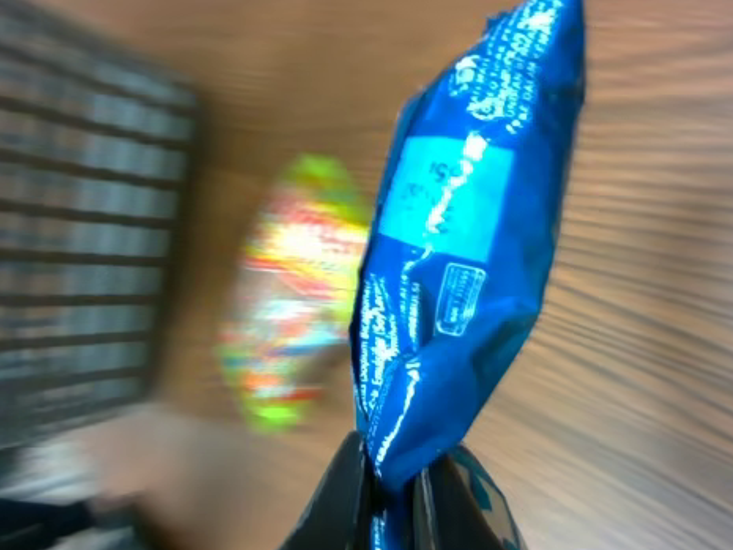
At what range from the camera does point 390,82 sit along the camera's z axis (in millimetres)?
347

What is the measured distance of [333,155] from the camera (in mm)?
382

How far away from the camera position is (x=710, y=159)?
21.3 cm

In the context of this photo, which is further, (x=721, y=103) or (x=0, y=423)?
(x=0, y=423)

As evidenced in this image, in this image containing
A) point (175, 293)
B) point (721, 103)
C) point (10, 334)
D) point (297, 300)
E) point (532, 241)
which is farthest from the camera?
point (175, 293)

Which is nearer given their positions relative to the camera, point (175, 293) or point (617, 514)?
point (617, 514)

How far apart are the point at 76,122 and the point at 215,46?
0.172 m

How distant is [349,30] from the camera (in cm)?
37.9

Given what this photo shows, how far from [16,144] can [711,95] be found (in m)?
0.435

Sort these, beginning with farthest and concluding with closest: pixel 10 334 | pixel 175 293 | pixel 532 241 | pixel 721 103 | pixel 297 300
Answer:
pixel 175 293, pixel 10 334, pixel 297 300, pixel 721 103, pixel 532 241

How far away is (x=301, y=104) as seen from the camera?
1.351ft

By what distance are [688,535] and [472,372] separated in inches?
7.89

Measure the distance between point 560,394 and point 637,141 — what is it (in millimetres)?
129

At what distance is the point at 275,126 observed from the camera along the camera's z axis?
43.5 cm

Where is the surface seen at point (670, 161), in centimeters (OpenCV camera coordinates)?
(13.8, -5.1, 22.4)

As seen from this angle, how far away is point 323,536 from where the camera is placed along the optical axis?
0.196 ft

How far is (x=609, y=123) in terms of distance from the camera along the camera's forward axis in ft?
0.800

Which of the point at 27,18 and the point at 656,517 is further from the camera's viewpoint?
the point at 27,18

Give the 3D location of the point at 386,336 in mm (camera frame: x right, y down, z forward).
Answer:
(3, 10, 83)

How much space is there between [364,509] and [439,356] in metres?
0.025

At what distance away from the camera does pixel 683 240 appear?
21.8cm

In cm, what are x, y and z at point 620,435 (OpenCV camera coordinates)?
(11.8, 7.5, 23.1)

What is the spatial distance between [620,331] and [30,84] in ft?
1.374
